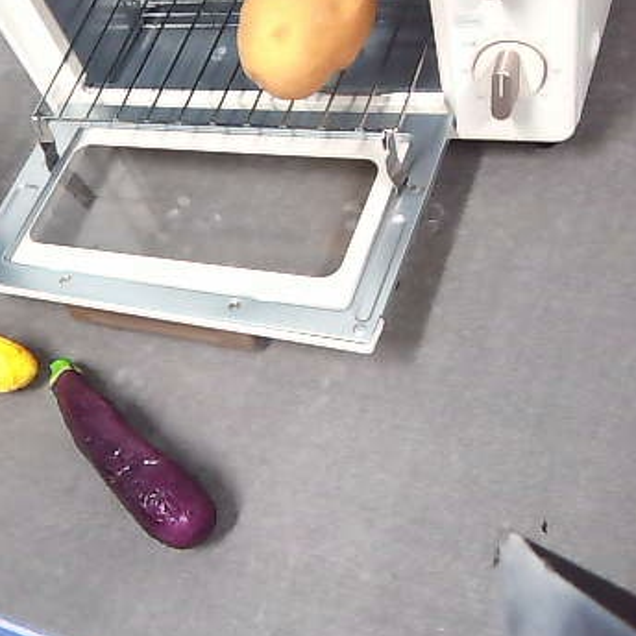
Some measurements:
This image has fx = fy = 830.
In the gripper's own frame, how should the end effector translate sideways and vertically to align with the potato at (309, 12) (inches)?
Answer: 2.1 in right, 3.8 in up
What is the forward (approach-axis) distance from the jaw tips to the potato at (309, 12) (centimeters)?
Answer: 35.5 cm
